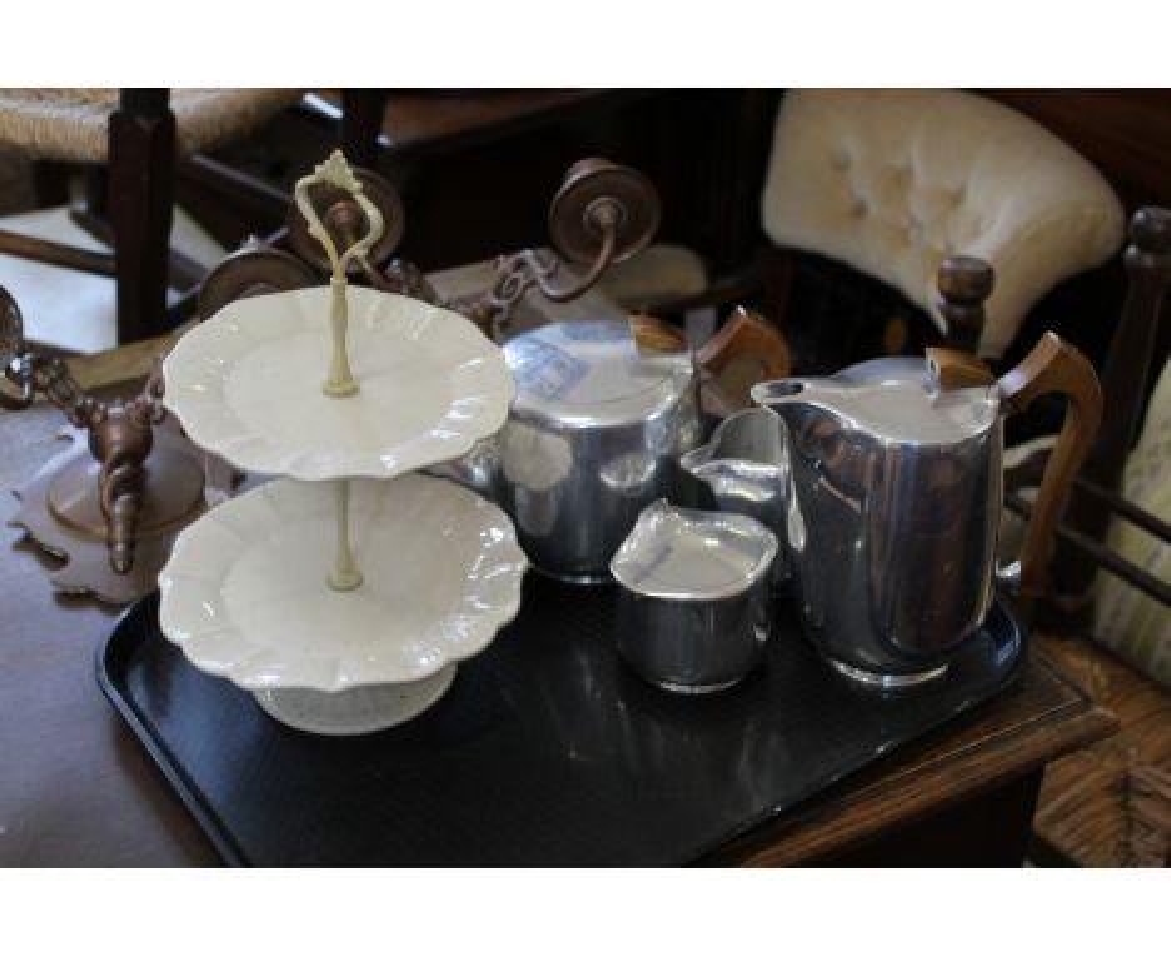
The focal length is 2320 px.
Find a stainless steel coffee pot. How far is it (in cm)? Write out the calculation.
Pixel: (914, 499)
Edges: (826, 656), (1047, 336)
Size in the image = √((1047 − 826)² + (656 − 336)²) = 389 px
True size ≈ 23.2 cm
Depth = focal length × true size / size in the image = 2320 × 23.2 / 389 = 138.4 cm
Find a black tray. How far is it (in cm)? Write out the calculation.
Pixel: (526, 749)
Edges: (158, 764), (1014, 674)
Size in the image = √((1014 − 158)² + (764 − 674)²) = 861 px
True size ≈ 51.7 cm
Depth = focal length × true size / size in the image = 2320 × 51.7 / 861 = 139.3 cm
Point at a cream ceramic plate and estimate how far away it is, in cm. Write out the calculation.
Pixel: (326, 629)
Edges: (158, 614), (521, 576)
Size in the image = √((521 − 158)² + (614 − 576)²) = 365 px
True size ≈ 21.8 cm
Depth = focal length × true size / size in the image = 2320 × 21.8 / 365 = 138.6 cm
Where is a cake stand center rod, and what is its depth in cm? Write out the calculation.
Pixel: (339, 259)
Edges: (334, 151), (344, 396)
Size in the image = √((344 − 334)² + (396 − 151)²) = 245 px
True size ≈ 13.4 cm
Depth = focal length × true size / size in the image = 2320 × 13.4 / 245 = 126.9 cm
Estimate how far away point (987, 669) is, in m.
1.472
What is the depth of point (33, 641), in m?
1.495
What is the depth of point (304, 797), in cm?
135.7
